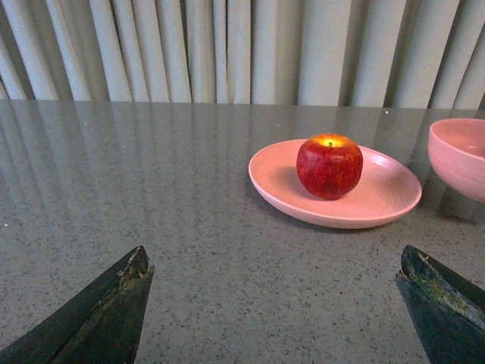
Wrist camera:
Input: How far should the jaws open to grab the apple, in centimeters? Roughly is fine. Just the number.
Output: 7
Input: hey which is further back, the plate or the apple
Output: plate
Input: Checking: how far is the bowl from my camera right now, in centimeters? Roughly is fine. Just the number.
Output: 38
